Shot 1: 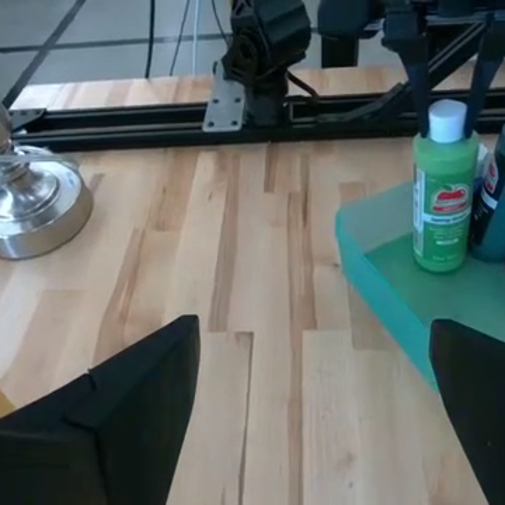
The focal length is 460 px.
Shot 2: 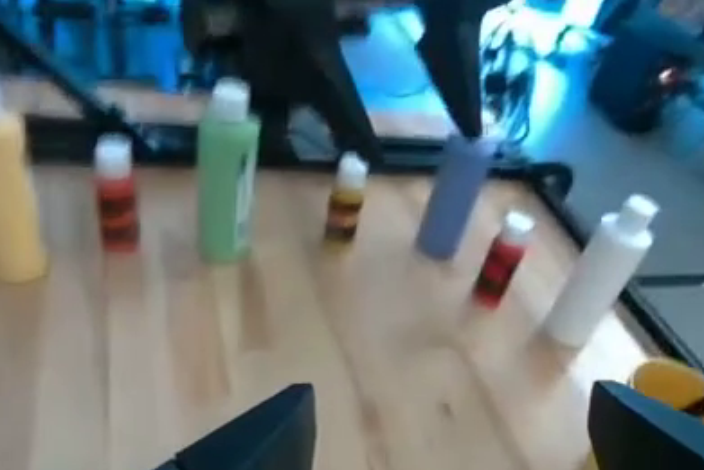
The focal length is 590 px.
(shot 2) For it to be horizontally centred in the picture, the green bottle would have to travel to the right.
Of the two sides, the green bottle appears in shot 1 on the right.
